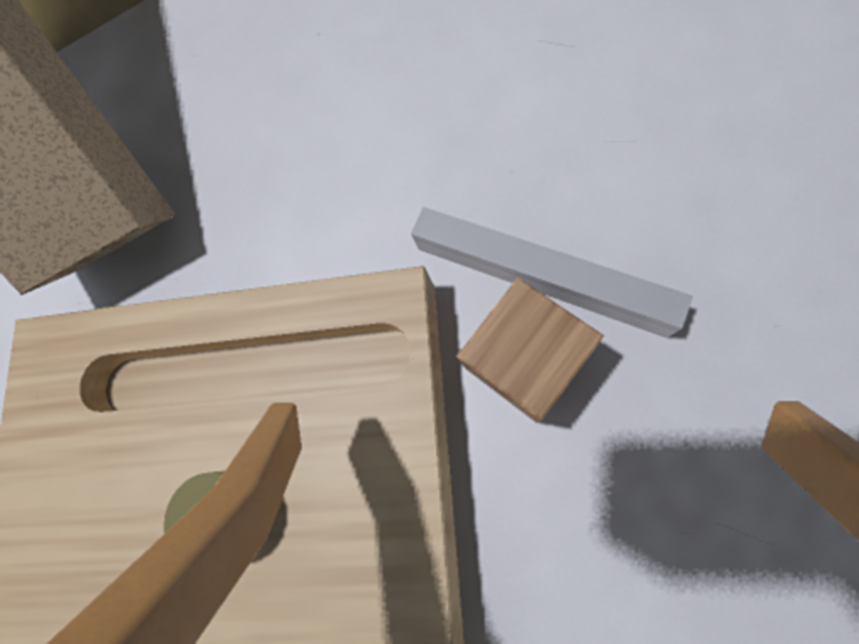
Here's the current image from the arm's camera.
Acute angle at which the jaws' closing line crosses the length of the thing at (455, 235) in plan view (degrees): 24 deg
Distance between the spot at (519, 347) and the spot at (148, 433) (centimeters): 10.1 cm
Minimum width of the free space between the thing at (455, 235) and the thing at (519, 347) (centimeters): 0.5 cm
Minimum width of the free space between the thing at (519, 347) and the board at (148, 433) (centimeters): 0.7 cm
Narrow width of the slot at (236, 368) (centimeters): 1.6 cm
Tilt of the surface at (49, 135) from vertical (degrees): 52 deg
